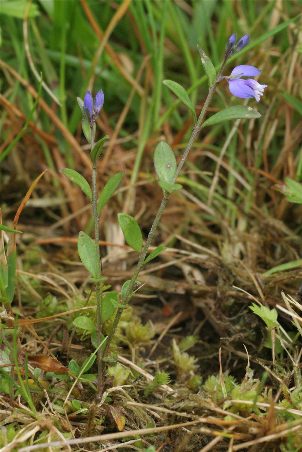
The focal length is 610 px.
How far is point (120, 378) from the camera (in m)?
0.149
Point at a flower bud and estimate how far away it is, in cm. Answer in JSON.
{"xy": [88, 107], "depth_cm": 12.6}
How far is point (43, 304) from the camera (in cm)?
17.2
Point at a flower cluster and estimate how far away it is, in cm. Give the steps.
Pixel: (242, 71)
Edge pixels: (232, 35), (249, 97)
Size in the image = √((249 − 232)² + (97 − 35)²) = 64 px
Real size ≈ 1.4 cm
Distance from the camera = focal length × real size ÷ size in the image = 610 × 1.4 ÷ 64 = 13.3 cm
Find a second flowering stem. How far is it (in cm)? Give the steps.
Pixel: (99, 268)
Edge pixels: (92, 125), (99, 399)
Size in the image = √((99 − 92)² + (399 − 125)²) = 274 px
Real size ≈ 6.2 cm
Distance from the camera = focal length × real size ÷ size in the image = 610 × 6.2 ÷ 274 = 13.8 cm
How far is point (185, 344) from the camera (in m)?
0.175
